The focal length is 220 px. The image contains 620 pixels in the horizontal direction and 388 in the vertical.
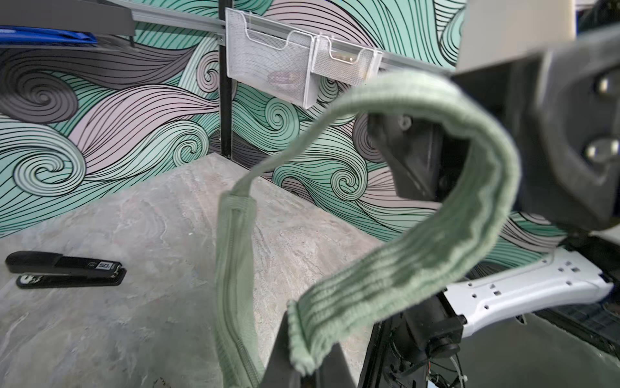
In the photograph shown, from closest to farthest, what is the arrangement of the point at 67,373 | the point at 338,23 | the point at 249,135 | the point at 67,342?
the point at 67,373, the point at 67,342, the point at 338,23, the point at 249,135

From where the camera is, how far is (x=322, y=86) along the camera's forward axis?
1.985ft

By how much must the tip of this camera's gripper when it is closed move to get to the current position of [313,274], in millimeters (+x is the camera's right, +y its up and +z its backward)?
(18, -121, -421)

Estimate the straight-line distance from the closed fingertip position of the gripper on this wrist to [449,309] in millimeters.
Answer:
342

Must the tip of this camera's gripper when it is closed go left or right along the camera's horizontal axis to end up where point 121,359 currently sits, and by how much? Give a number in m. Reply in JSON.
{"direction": "left", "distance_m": 0.281}

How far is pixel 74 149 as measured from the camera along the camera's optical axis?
49.4 cm

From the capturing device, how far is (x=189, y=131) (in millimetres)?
725

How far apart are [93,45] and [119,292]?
1.293ft

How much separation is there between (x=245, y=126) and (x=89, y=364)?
68.7 centimetres

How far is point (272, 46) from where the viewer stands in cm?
53.8

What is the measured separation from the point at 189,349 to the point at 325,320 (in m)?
0.40

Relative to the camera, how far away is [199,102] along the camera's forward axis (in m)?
0.71

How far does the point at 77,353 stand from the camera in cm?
32.4

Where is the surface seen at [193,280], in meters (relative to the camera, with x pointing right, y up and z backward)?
(-0.230, -0.159, -0.445)

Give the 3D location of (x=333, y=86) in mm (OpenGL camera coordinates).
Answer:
(74, 283, -591)

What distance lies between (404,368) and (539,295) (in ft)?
0.76

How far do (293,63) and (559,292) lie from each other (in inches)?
24.52

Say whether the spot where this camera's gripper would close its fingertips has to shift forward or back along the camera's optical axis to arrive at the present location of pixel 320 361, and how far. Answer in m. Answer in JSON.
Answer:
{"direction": "back", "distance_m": 0.030}

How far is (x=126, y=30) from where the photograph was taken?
1.214ft

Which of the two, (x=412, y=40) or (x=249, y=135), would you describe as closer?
(x=412, y=40)

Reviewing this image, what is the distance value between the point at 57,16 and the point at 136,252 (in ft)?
1.25

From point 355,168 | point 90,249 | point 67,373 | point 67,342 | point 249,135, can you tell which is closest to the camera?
point 67,373

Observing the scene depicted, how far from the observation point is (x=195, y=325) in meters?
0.39

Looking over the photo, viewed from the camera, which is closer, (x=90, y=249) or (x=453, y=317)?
(x=453, y=317)

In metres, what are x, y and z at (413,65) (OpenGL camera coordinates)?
(0.234, 0.268, -0.472)

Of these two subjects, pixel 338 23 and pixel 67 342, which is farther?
pixel 338 23

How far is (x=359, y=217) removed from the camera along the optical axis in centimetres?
72.7
